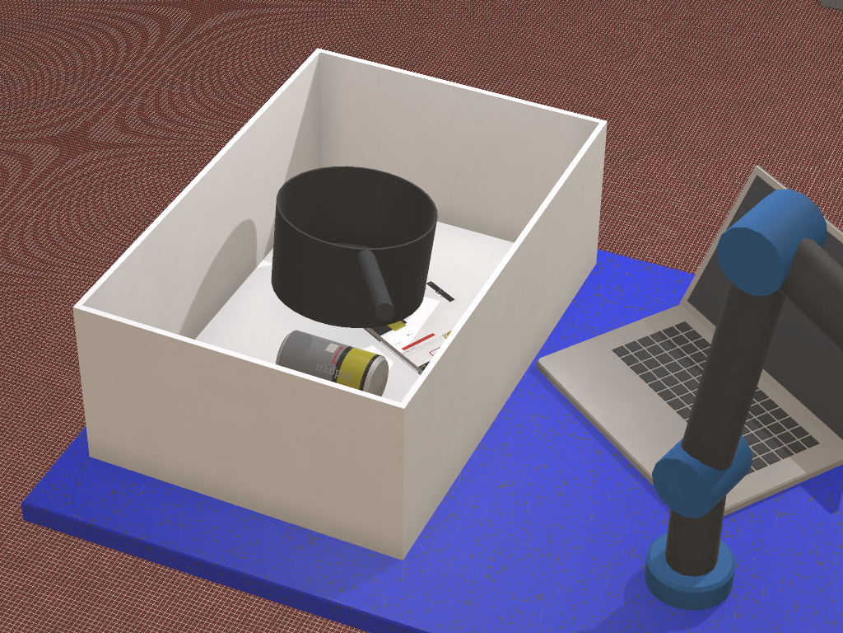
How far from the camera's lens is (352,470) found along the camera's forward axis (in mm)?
2330

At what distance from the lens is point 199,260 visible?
8.606 feet

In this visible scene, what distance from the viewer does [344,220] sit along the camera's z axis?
9.128 ft

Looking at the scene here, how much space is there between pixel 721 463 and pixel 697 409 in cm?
7.1

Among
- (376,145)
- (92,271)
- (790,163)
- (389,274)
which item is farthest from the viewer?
(790,163)

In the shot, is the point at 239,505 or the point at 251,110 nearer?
the point at 239,505

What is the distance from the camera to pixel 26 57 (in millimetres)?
4492

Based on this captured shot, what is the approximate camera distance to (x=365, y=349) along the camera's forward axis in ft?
8.729

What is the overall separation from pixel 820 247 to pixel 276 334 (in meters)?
0.867

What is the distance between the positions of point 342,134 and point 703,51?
72.86 inches

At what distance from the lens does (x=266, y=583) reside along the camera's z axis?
2355 mm

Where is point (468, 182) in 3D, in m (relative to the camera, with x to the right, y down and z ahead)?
(0.061, -0.174, 2.813)

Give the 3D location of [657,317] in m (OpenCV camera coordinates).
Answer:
(0.295, 0.002, 2.703)

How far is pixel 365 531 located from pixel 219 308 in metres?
0.460

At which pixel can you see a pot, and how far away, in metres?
(352, 222), 2.784 metres

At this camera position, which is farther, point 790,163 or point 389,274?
point 790,163

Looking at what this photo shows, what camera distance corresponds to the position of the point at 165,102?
4.363 m

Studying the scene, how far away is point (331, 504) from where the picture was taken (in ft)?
7.795
